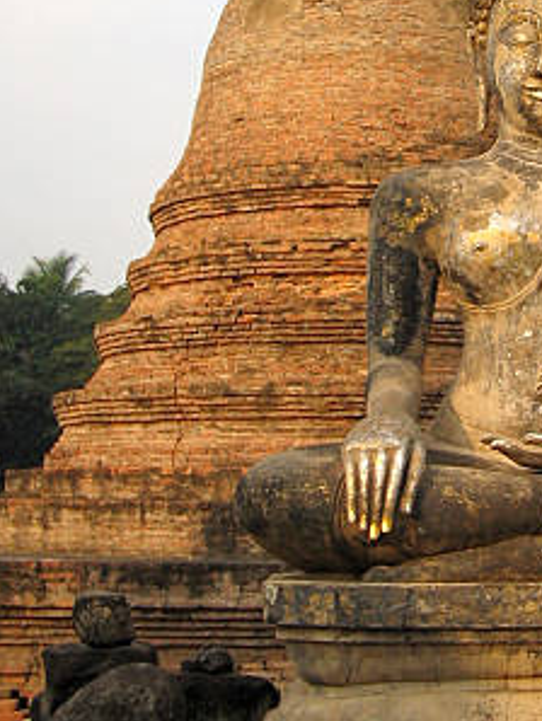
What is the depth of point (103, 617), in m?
6.887
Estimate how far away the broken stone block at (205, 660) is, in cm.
655.3
